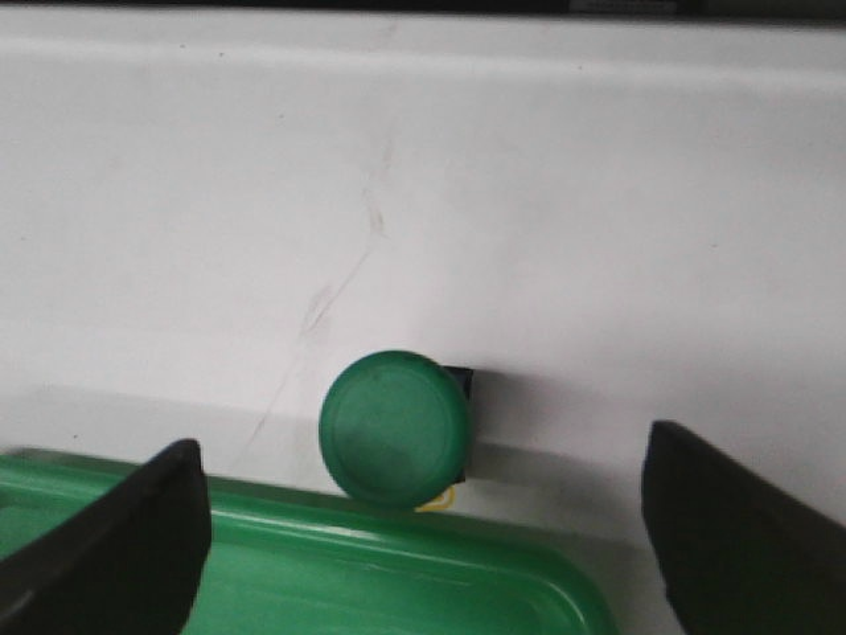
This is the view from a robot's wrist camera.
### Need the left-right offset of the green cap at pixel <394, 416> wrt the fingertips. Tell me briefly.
That's 0.009 metres to the left.

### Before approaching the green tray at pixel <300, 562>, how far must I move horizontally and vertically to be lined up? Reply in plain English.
Needs 0.046 metres to the left and 0.098 metres down to point at the green tray at pixel <300, 562>.

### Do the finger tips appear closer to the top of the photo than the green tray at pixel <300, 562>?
Yes.

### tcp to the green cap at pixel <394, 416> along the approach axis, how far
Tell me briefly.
About 0.046 metres, forward only.

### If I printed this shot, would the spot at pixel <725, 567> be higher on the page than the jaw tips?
No.

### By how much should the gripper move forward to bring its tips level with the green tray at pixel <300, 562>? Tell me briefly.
0.088 metres or so.

